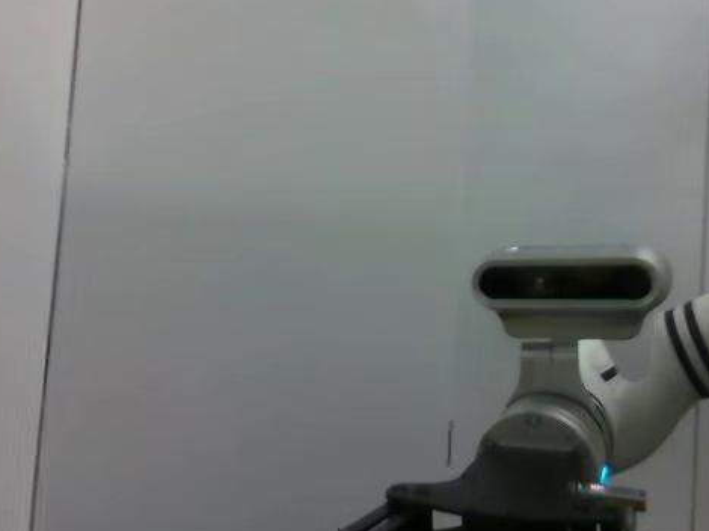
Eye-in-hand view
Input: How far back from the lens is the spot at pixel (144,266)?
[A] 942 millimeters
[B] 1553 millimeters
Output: A
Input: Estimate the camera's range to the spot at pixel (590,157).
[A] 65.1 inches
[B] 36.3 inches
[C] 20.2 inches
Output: B
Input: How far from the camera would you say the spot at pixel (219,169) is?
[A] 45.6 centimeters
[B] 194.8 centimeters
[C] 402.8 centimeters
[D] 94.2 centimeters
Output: D
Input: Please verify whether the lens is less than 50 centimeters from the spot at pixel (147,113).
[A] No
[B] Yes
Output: A
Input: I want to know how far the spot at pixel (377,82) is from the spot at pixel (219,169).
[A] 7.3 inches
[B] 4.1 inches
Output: A
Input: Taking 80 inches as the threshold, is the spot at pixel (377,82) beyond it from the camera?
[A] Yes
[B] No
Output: B
